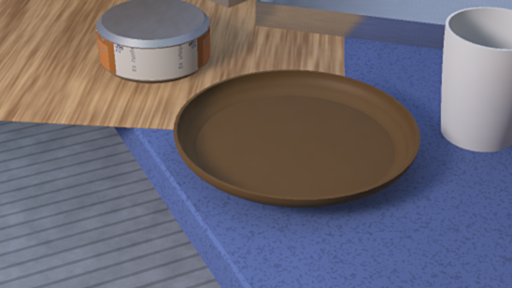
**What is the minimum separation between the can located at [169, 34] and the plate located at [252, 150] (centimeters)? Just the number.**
4.2

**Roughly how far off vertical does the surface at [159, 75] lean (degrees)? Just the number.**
1

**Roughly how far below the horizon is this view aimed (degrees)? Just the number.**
33

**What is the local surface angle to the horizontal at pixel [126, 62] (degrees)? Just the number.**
90

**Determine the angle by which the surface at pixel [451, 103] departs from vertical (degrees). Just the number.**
6

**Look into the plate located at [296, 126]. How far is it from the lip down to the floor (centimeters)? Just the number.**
1.3

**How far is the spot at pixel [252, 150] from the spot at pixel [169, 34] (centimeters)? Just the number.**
12.5

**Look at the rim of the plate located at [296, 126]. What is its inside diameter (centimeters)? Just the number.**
15.2

